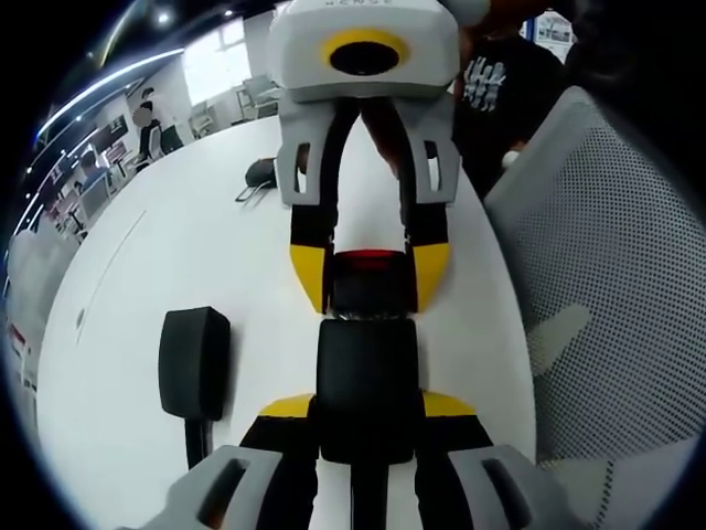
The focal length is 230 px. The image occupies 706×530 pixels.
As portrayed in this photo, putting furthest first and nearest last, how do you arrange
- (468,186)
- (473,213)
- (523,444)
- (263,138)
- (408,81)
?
(263,138) > (468,186) > (473,213) > (523,444) > (408,81)

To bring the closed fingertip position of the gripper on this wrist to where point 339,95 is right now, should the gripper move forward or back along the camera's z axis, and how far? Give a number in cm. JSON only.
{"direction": "back", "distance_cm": 2.5}

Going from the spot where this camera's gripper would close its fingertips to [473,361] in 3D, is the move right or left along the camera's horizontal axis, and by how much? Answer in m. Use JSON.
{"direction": "right", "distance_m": 0.069}

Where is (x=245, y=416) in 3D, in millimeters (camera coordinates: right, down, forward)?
(-74, 87, 116)

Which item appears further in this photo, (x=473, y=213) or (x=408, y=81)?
(x=473, y=213)

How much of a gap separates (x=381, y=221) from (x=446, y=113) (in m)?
0.120

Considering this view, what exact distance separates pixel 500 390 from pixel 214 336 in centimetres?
18.7

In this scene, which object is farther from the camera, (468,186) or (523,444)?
(468,186)

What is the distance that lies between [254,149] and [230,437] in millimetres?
432

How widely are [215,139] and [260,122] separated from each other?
14.1cm

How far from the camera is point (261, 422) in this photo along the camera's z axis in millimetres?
73

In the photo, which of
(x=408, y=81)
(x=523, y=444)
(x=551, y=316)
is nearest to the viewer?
(x=408, y=81)

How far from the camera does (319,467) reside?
99 millimetres

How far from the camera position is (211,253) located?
0.646 feet

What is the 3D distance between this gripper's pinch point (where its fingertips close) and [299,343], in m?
0.056

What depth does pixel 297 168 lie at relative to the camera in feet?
0.379

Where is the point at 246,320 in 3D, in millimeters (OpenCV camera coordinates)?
(-85, 30, 155)

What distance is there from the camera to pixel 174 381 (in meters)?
0.101

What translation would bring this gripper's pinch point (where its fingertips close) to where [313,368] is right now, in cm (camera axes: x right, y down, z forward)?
(-3.3, -0.4, 2.0)

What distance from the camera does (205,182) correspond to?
0.959 feet

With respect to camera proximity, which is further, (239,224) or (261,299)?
(239,224)

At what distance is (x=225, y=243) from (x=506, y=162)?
74.0cm

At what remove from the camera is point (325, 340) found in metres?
0.111

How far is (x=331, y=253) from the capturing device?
0.138m

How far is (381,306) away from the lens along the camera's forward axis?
0.136 m

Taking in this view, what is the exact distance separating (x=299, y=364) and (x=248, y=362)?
37 millimetres

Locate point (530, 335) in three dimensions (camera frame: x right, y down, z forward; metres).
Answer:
(0.142, 0.047, 0.156)
